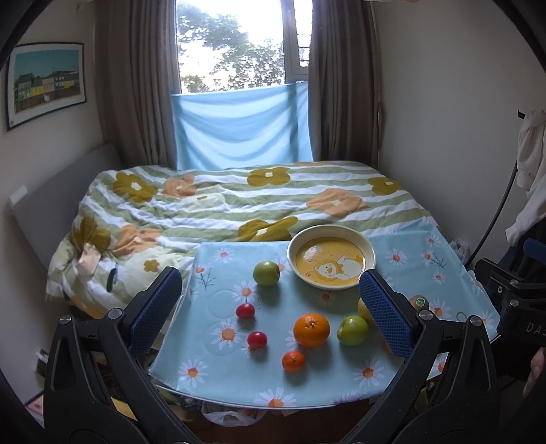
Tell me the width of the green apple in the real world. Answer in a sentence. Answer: My estimate is 5.4 cm.
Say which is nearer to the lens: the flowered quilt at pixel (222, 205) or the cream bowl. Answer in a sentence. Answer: The closer one is the cream bowl.
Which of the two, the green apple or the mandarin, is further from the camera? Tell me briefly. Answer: the green apple
